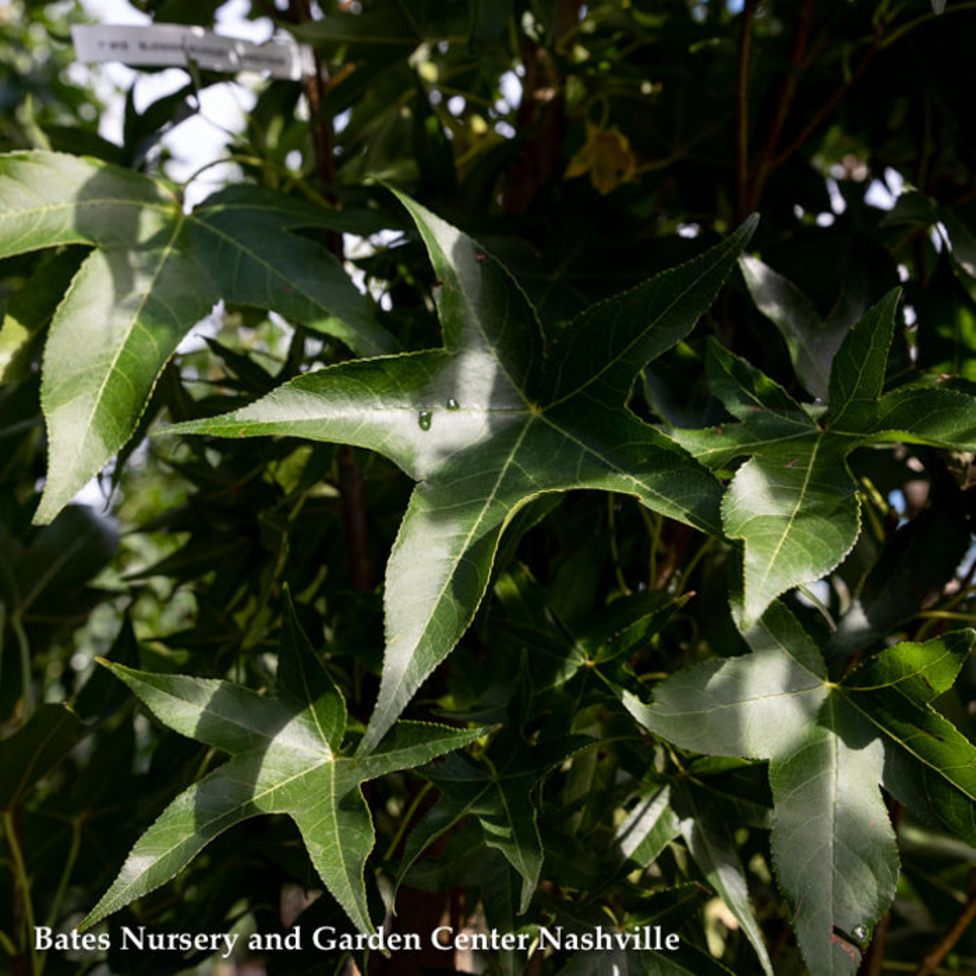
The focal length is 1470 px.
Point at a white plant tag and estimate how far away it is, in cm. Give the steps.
Location: (188, 49)
Edges: (71, 38), (311, 60)
Size in the image = √((311 − 71)² + (60 − 38)²) = 241 px
Real size ≈ 7.7 cm
Distance = focal length × real size ÷ size in the image = 1470 × 7.7 ÷ 241 = 47.0 cm
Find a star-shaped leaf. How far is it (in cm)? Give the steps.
Location: (498, 430)
Edges: (364, 739), (753, 220)
Size in the image = √((753 − 364)² + (739 − 220)²) = 649 px
Real size ≈ 16.3 cm
Distance = focal length × real size ÷ size in the image = 1470 × 16.3 ÷ 649 = 36.9 cm
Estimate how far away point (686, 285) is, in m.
0.37
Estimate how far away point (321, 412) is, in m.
0.36
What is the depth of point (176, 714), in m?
0.38
